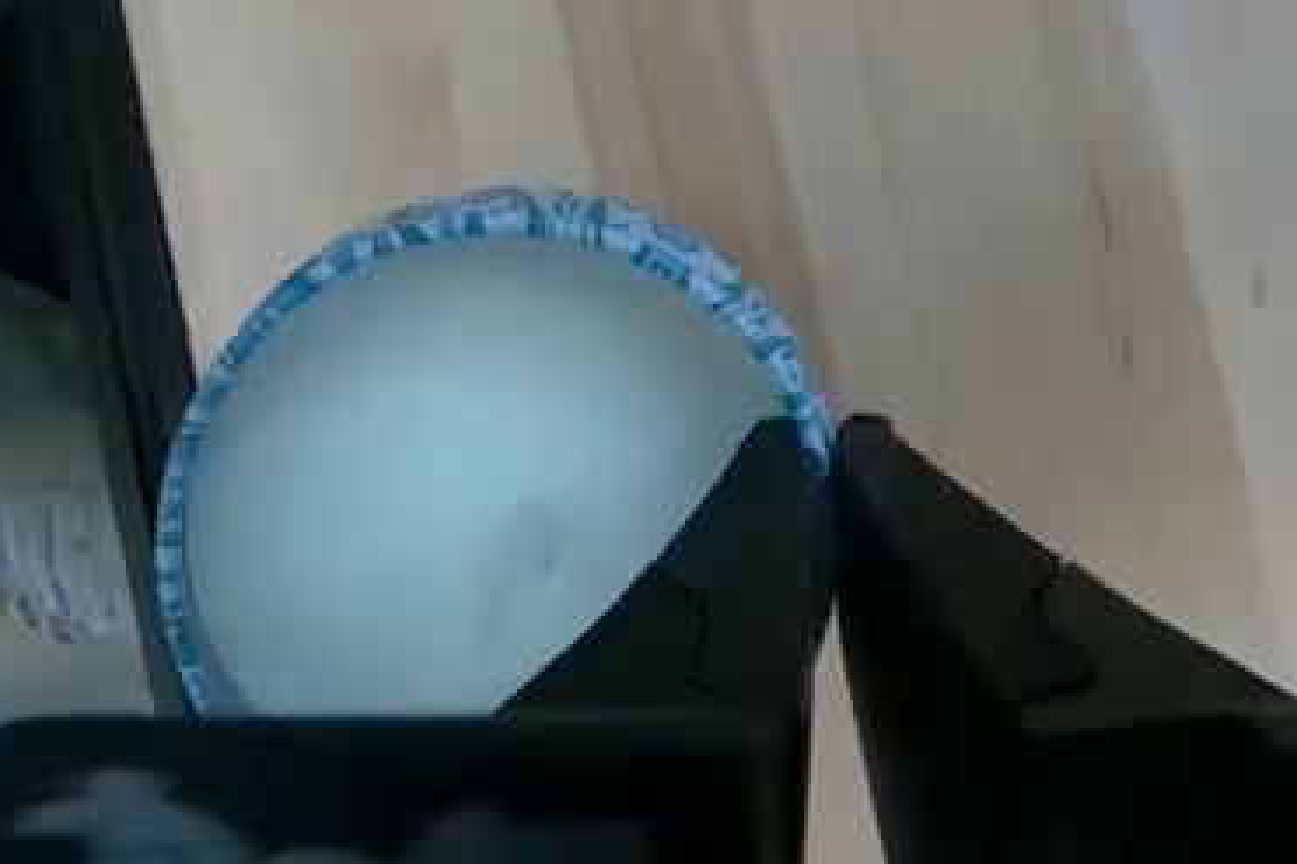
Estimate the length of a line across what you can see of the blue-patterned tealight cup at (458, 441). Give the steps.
Real span ≈ 6.4 cm
Edges: (172, 655), (713, 252)
Span in pixels = √((713 - 172)² + (655 - 252)²) = 675 px
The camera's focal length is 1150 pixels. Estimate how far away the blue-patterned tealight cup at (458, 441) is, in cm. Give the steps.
Depth = focal length · real span / span in pixels = 1150 · 6.4 / 675 = 10.9 cm
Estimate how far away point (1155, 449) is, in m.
0.131
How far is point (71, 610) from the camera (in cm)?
44.8
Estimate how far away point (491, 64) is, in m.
0.155
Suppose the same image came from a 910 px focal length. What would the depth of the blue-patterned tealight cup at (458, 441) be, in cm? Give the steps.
Depth = focal length · real span / span in pixels = 910 · 6.4 / 675 = 8.6 cm
